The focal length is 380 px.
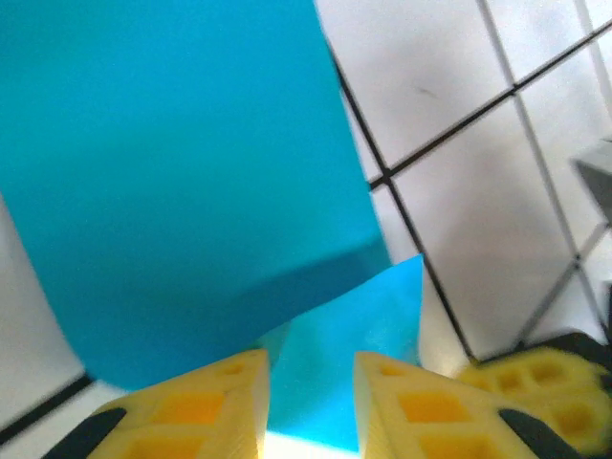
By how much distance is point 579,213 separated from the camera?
0.691 feet

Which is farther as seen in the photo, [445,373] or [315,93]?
[445,373]

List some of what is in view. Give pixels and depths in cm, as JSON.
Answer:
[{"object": "sheet", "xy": [191, 173], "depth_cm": 10.3}]

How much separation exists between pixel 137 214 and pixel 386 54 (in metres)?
0.108

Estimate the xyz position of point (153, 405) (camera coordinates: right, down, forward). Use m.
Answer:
(-0.026, 0.030, 0.065)

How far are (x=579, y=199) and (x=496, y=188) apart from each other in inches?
3.08

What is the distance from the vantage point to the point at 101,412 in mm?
63

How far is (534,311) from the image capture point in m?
0.181

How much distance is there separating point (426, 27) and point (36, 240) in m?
0.158

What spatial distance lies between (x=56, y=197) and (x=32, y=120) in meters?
0.018

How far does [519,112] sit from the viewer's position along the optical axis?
0.613ft

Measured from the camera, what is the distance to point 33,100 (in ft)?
0.281

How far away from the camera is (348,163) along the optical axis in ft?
0.425

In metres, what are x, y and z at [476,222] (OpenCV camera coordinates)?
(0.075, -0.004, 0.164)

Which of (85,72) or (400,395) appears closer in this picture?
(400,395)

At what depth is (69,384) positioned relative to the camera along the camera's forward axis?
3.37 inches

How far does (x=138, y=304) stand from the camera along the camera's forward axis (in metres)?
0.094
